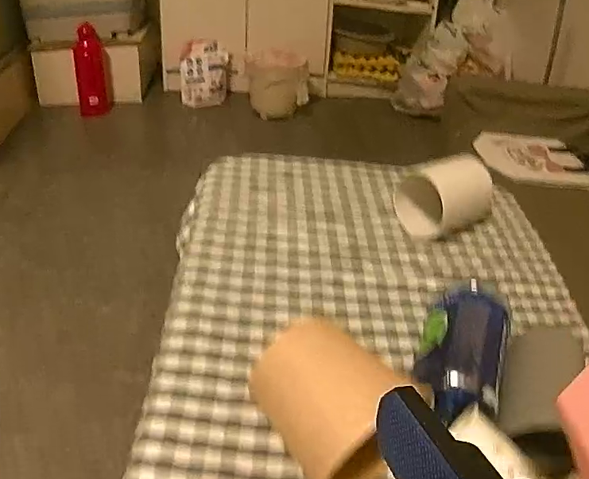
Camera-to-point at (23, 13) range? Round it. 1.6 m
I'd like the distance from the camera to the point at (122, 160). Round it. 1.6 m
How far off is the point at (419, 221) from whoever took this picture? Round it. 0.5 m
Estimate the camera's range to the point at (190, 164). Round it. 1.6 m
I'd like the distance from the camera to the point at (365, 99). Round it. 2.2 m
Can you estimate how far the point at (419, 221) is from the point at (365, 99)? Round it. 1.8 m
